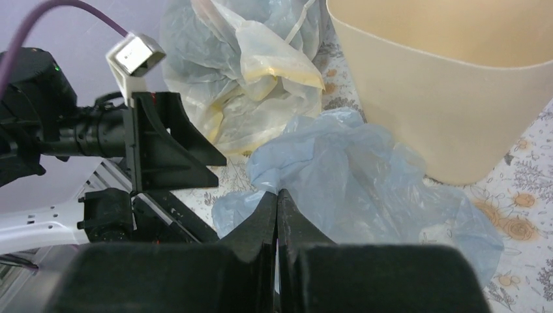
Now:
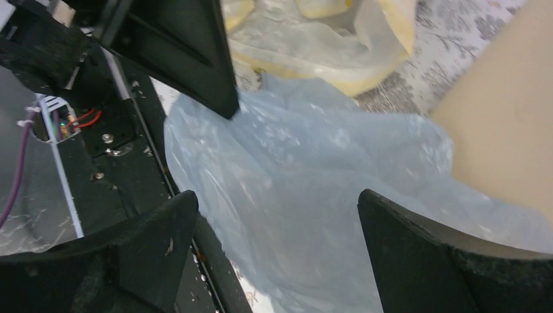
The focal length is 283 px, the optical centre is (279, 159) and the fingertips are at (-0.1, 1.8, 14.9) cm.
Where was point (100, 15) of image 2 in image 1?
[131, 177]
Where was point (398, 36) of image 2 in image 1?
[305, 83]
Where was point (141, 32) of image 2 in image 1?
[152, 175]
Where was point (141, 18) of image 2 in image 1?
[148, 169]
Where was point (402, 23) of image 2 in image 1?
[302, 75]
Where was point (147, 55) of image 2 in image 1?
[161, 183]
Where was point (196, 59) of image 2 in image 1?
[182, 169]
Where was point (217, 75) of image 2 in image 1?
[196, 170]
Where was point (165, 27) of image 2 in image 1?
[161, 165]
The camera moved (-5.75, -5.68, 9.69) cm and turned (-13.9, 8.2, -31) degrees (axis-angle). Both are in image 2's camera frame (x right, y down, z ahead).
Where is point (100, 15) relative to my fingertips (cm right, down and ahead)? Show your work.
In image 1: (131, 177)
Lens distortion: small
Without the rotation = (131, 177) rotated by (13.9, -8.2, 31) degrees = (101, 6)
Disparity in y = 6 − 15 = -9 px, too small to triangulate
Estimated depth ≈ 14.1 cm
Right of the camera ≈ -9.1 cm
Down from the camera ≈ -7.3 cm
From the fingertips = (right, down, depth) − fingertips = (-9.1, -7.3, 14.1) − (-0.1, 1.8, 14.9) = (-9.0, -9.1, -0.8) cm
Is that point where the fingertips would close? no
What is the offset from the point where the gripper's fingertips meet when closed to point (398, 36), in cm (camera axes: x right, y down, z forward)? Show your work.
In image 1: (305, 83)
Lens distortion: small
Without the rotation = (305, 83) rotated by (13.9, -8.2, 31) degrees = (324, 24)
Disparity in x = 324 − 398 = -74 px
Pixels from centre = 324 − 279 = 45 px
Depth = (focal length × move right − pixels from centre × move ahead) ÷ disparity = (283 × (-5.75) − 45 × 9.69) ÷ (-74) = (-1627.25 − 436.05) ÷ (-74) = -2063.3 ÷ (-74) = 27.9 cm
Right of the camera ≈ 12.0 cm
Down from the camera ≈ -12.4 cm
From the fingertips = (right, down, depth) − fingertips = (12.0, -12.4, 27.9) − (-0.1, 1.8, 14.9) = (12.1, -14.2, 13.0) cm
Is that point where the fingertips would close? no
